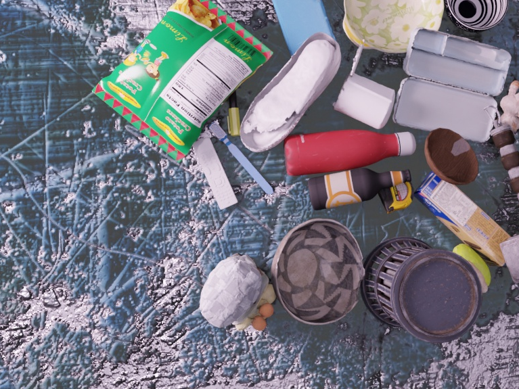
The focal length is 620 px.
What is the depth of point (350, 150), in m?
1.09
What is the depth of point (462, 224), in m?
1.12
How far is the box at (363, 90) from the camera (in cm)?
111.3
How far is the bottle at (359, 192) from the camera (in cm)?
110.8
